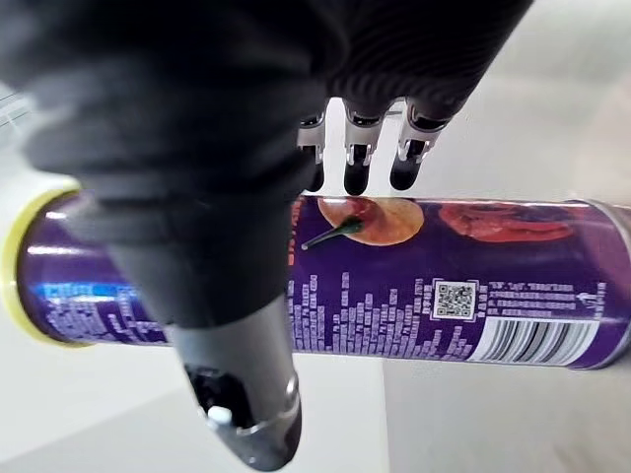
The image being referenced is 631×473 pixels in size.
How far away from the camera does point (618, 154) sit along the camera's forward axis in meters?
0.142

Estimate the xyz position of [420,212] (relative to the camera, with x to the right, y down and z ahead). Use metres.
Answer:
(0.040, -0.013, 0.107)

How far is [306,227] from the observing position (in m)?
0.105

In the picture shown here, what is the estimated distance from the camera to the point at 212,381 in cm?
6.9

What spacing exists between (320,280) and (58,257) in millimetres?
94

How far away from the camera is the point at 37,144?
46 millimetres

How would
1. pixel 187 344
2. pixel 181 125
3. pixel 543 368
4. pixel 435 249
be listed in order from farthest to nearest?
pixel 543 368 → pixel 435 249 → pixel 187 344 → pixel 181 125

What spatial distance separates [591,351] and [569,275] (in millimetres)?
31

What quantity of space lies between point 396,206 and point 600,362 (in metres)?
0.098

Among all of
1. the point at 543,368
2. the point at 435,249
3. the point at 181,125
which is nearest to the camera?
the point at 181,125

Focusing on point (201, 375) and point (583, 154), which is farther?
point (583, 154)

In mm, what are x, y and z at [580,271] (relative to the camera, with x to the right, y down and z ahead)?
(94, 8, 102)

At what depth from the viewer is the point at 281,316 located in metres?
0.071

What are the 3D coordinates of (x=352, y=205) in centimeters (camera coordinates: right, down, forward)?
(1.6, -1.6, 10.8)

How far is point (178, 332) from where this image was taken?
0.064 m

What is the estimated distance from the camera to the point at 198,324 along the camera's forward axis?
0.063 m

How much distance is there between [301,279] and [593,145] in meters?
0.174

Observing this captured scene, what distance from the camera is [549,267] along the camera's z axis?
0.103 m

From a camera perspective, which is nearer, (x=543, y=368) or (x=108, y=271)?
(x=108, y=271)

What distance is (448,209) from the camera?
0.108 metres

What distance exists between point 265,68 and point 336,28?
1.8 centimetres

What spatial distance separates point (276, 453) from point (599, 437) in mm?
129

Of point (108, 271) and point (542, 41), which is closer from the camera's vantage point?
point (108, 271)
